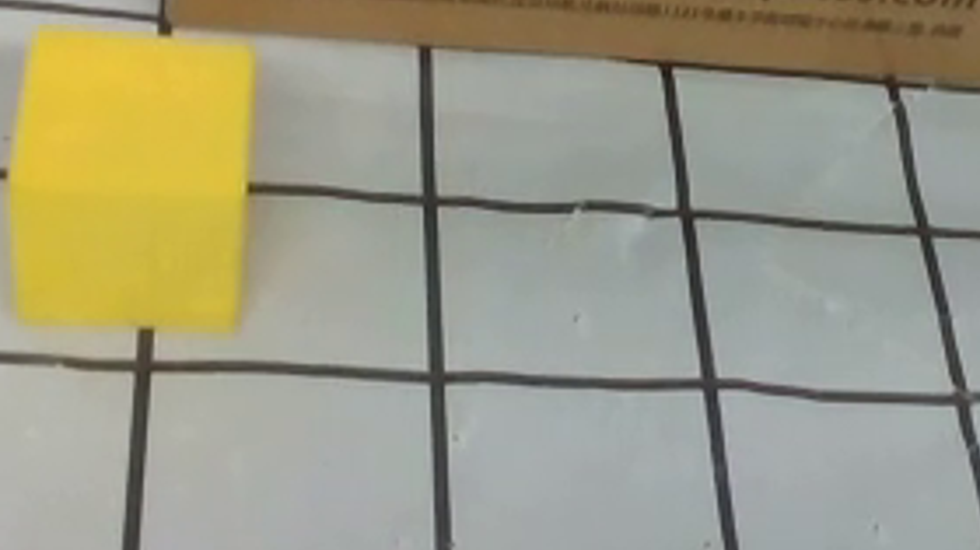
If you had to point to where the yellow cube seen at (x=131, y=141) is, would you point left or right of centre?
Left
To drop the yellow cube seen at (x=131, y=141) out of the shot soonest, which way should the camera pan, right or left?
Right
